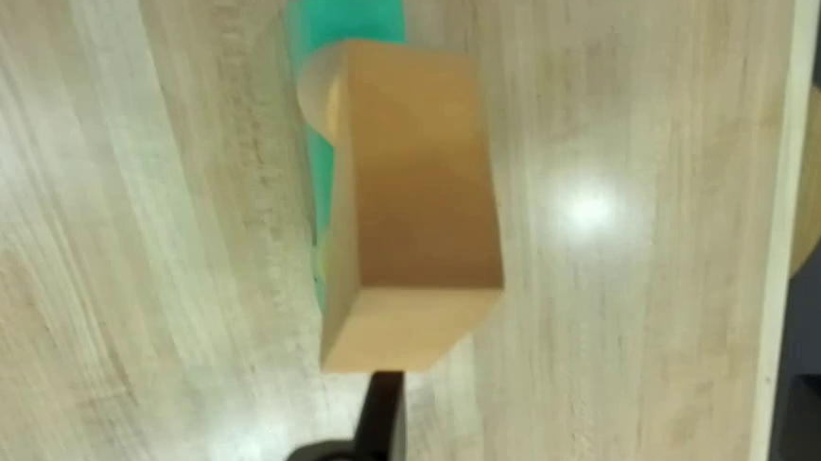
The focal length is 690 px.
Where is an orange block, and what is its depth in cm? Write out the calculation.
Location: (391, 99)
Endpoints: (389, 43), (416, 369)
Apparent size = sqrt((416 - 389)^2 + (369 - 43)^2) = 327 px
Actual size: about 9.1 cm
Depth = focal length * actual size / apparent size = 690 * 9.1 / 327 = 19.2 cm
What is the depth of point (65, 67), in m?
0.30
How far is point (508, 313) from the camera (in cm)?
42.2
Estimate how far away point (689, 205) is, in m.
0.43
